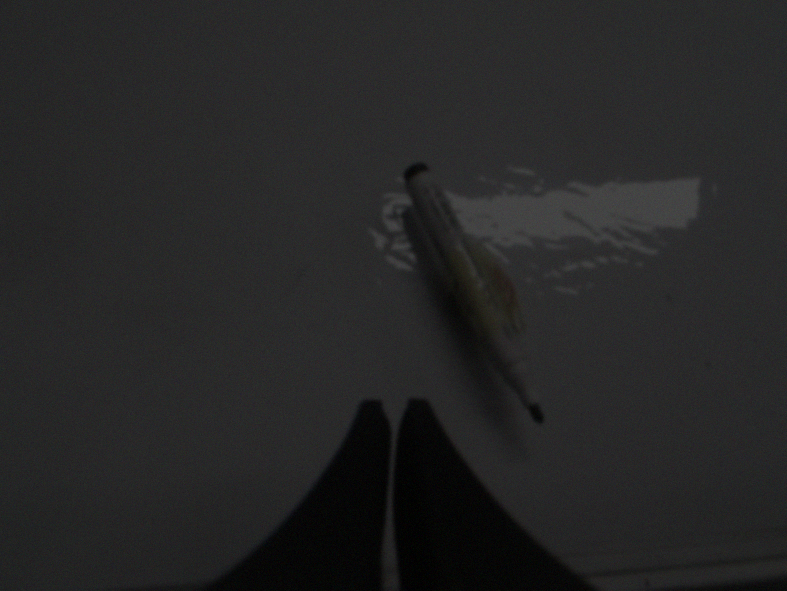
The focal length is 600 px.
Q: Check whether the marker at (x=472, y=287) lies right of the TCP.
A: yes
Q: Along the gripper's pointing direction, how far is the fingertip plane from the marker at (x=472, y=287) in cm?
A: 15.3 cm
